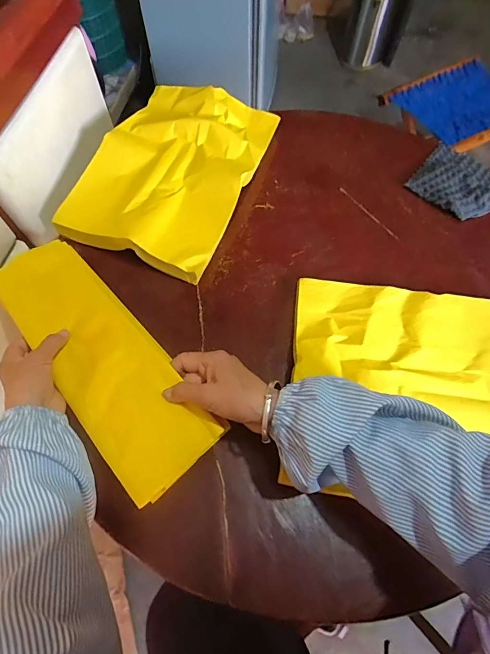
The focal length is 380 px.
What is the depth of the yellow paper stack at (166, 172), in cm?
64.0
